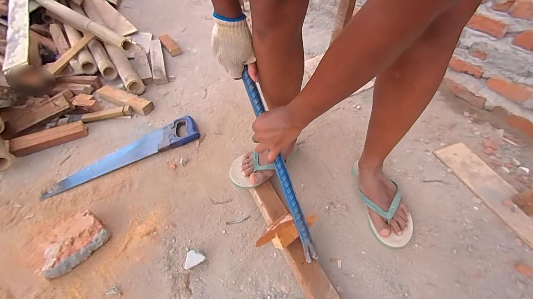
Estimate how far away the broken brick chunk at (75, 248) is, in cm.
61.7
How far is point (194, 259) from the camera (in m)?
0.574
